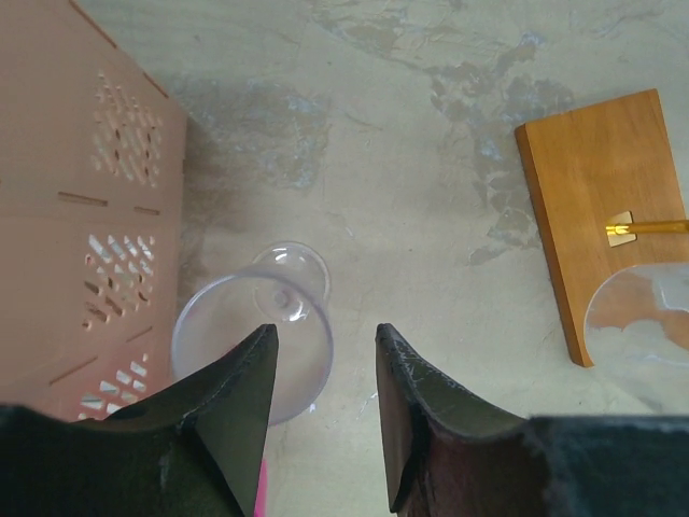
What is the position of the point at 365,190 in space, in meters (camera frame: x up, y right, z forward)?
(0.060, 0.013, 0.350)

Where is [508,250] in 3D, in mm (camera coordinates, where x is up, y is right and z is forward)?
(10, 138, 363)

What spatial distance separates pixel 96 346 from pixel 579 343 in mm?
355

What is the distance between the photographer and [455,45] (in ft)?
1.151

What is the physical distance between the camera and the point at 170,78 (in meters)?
0.333

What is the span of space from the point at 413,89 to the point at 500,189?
0.366ft

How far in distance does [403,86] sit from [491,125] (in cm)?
8.3

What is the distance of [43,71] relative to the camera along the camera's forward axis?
15.7cm

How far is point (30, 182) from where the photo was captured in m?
0.154

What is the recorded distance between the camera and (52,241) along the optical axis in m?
0.170

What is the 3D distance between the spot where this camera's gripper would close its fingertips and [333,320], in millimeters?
207

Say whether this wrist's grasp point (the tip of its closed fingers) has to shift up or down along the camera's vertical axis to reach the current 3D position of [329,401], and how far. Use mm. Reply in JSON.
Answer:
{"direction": "down", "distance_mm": 93}

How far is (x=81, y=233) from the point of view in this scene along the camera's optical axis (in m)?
0.193

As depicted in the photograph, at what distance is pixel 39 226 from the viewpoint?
0.161 m

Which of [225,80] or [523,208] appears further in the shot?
[523,208]

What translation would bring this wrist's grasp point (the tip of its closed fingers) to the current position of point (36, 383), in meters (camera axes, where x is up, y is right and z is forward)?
(-0.024, -0.118, 0.018)

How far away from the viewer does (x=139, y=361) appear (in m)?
0.277

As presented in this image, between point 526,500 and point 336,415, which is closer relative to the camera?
point 526,500

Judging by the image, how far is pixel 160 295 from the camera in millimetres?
307

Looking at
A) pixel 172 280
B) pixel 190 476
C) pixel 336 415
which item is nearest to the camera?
pixel 190 476

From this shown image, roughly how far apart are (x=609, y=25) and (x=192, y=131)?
1.213 ft

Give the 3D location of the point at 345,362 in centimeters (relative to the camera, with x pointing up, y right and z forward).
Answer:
(-8.5, -0.4, 35.5)

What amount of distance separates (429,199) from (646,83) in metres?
0.223

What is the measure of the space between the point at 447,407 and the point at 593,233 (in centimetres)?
33.3

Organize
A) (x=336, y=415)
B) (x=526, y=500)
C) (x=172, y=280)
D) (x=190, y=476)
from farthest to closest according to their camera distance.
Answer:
1. (x=336, y=415)
2. (x=172, y=280)
3. (x=190, y=476)
4. (x=526, y=500)

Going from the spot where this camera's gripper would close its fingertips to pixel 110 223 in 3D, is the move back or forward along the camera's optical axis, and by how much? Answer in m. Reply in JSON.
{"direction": "forward", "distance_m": 0.072}
